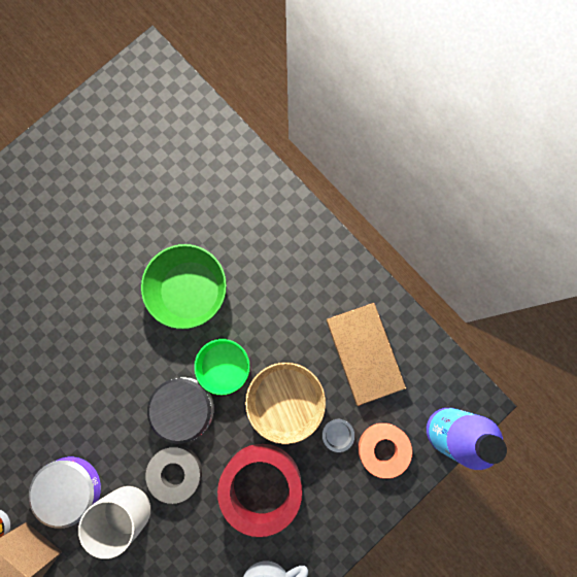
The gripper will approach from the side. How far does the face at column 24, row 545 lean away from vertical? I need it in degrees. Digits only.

0

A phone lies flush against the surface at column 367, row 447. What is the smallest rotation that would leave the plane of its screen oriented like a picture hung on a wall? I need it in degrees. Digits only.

89

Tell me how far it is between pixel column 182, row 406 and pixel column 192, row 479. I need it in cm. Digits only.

10

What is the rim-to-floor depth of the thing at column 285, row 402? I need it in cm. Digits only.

4

